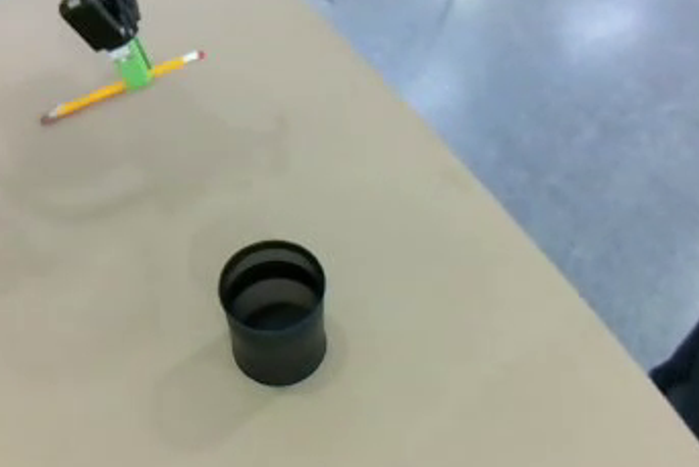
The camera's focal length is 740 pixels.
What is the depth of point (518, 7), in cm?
226.0
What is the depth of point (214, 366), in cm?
63.7
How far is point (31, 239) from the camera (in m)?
0.716
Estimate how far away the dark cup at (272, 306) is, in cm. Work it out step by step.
Physical span ≈ 11.8 cm
Edges: (272, 241), (272, 384)
Span in the image = 384 - 241 = 143 px
Depth = focal length × physical span / span in the image = 740 × 11.8 / 143 = 61.1 cm
